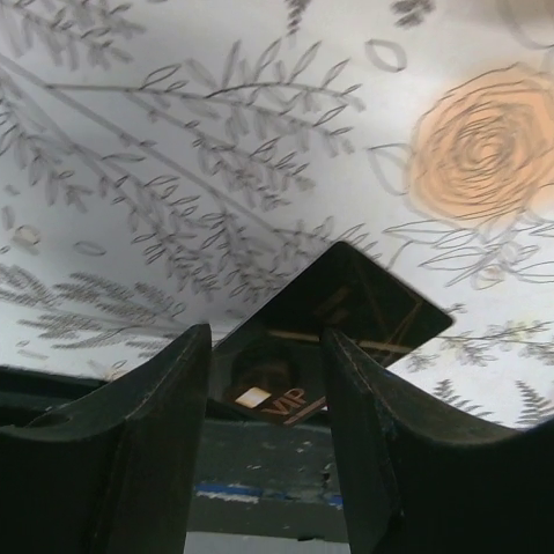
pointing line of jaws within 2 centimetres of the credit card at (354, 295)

no

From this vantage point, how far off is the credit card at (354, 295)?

13.9 centimetres

